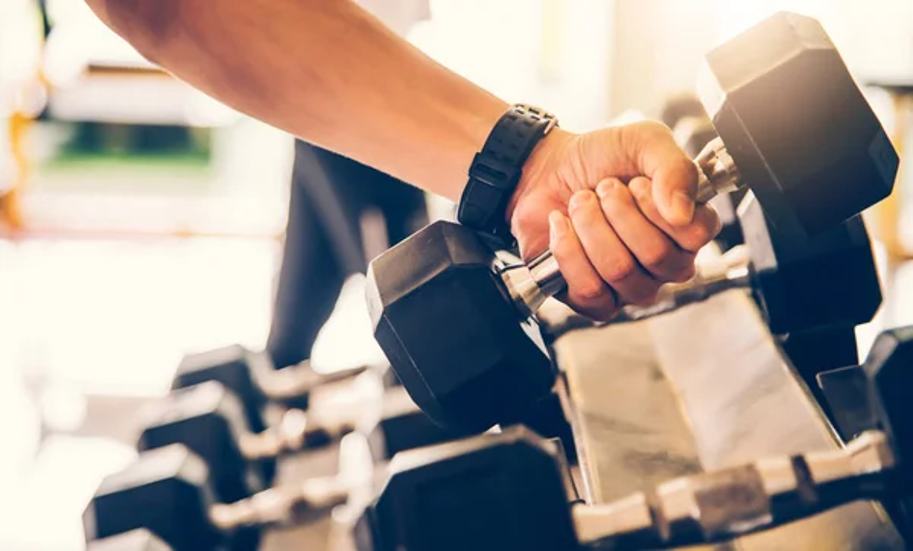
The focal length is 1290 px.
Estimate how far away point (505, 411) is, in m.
0.65
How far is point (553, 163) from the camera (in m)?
0.70
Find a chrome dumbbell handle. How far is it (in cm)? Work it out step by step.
Location: (548, 270)
Endpoints: (512, 297), (731, 160)
Size in the image = √((731 - 512)² + (297 - 160)²) = 258 px
True size ≈ 12.9 cm
Distance from the camera = focal length · true size / size in the image = 1290 · 12.9 / 258 = 64.5 cm
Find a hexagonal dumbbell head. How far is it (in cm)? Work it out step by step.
Location: (798, 124)
Endpoints: (743, 32), (852, 215)
Size in the image = √((852 - 743)² + (215 - 32)²) = 213 px
True size ≈ 9.6 cm
Distance from the camera = focal length · true size / size in the image = 1290 · 9.6 / 213 = 58.1 cm
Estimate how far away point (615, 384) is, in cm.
76.7
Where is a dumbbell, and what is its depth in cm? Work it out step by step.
Location: (755, 149)
Endpoints: (394, 369), (860, 95)
Size in the image = √((860 - 394)² + (369 - 95)²) = 541 px
True size ≈ 26.1 cm
Distance from the camera = focal length · true size / size in the image = 1290 · 26.1 / 541 = 62.2 cm
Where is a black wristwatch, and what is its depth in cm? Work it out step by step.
Location: (501, 171)
Endpoints: (477, 230), (528, 105)
Size in the image = √((528 - 477)² + (230 - 105)²) = 135 px
True size ≈ 7.3 cm
Distance from the camera = focal length · true size / size in the image = 1290 · 7.3 / 135 = 69.8 cm
